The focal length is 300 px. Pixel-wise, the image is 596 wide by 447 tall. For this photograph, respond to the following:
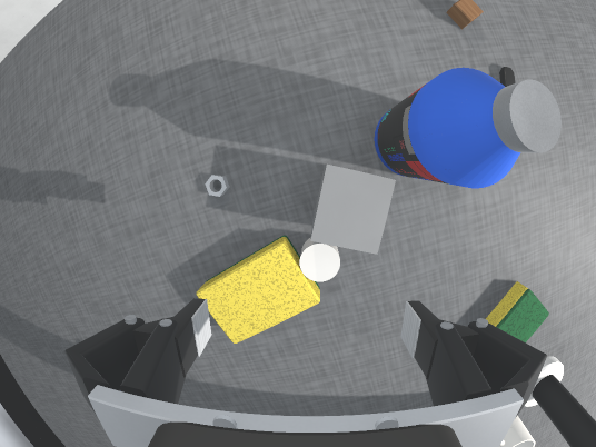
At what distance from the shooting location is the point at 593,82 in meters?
0.22

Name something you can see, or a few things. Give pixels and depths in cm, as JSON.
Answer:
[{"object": "nut", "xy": [212, 189], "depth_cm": 27.8}, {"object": "block", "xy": [351, 209], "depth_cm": 21.0}, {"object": "mug", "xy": [509, 441], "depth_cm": 25.7}, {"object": "sponge", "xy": [259, 290], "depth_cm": 26.6}, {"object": "cylinder", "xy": [319, 260], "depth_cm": 25.8}, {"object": "bottle", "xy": [467, 128], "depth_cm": 11.5}]

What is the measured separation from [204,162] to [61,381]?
1.673ft

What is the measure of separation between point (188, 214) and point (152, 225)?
47 millimetres

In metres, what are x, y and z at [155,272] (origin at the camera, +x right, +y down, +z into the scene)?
(-0.163, 0.055, 0.307)

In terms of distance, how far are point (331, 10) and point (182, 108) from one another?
0.584ft

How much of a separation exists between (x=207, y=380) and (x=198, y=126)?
1.002 feet

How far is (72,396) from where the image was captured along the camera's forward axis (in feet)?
1.25

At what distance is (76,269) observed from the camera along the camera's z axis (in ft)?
1.04

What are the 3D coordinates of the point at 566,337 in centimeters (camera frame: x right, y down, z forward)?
(40.5, 17.2, 29.1)

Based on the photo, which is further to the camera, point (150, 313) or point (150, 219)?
point (150, 313)

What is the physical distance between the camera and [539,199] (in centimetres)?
25.9

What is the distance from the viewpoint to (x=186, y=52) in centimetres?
25.6

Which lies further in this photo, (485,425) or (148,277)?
(148,277)

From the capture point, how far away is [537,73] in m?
0.23

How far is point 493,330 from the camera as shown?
0.08 m

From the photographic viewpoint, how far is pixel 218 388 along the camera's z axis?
335 millimetres

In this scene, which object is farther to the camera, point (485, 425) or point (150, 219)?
point (150, 219)
